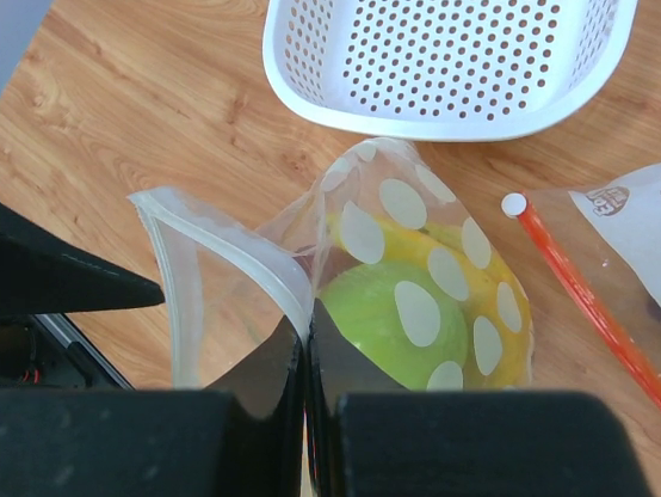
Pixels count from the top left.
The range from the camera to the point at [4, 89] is 608mm.
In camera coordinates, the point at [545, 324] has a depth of 341mm.
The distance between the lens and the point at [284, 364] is 92mm.
